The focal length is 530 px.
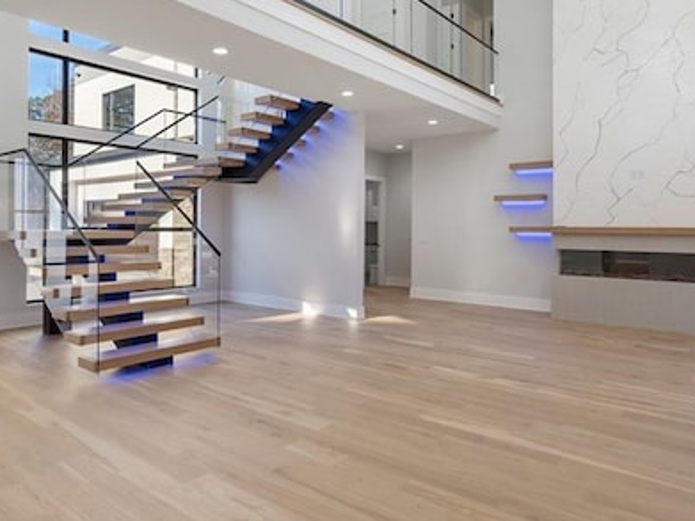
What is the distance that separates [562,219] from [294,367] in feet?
16.7

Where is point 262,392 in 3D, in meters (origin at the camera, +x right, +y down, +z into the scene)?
(-0.73, 1.09, 4.50)

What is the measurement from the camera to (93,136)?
780 cm

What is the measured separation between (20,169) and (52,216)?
1.08 metres

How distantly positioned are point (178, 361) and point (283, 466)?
2678 millimetres

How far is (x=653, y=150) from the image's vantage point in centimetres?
764

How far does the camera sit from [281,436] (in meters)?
3.57

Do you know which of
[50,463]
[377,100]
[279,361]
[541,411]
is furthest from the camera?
[377,100]

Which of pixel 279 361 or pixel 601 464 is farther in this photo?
pixel 279 361

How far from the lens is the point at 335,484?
116 inches

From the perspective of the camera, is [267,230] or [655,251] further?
[267,230]

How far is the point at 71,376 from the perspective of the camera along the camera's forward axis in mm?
4783

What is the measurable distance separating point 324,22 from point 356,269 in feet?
12.5

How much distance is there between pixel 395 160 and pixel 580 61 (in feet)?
16.8

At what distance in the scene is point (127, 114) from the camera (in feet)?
27.6

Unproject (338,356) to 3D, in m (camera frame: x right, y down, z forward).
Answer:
(-0.12, 1.01, 5.80)

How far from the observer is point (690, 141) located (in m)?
7.41

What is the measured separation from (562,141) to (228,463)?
23.3ft

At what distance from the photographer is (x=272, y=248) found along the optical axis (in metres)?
9.21

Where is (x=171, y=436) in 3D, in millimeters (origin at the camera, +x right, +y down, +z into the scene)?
(-1167, 1150, 3496)

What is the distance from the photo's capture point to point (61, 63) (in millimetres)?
7440

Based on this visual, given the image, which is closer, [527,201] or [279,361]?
[279,361]

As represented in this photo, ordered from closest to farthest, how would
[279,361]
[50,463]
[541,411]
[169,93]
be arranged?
[50,463] → [541,411] → [279,361] → [169,93]
